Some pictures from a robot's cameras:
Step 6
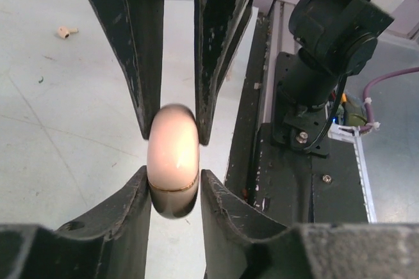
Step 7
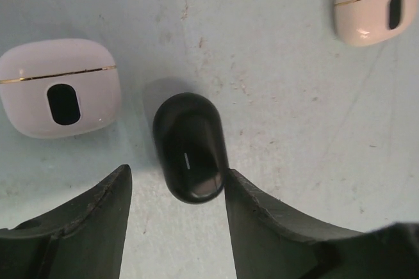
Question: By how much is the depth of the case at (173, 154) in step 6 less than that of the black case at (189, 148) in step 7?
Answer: 3.7 cm

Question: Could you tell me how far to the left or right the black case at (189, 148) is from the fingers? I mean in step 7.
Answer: Right: 0.8 cm

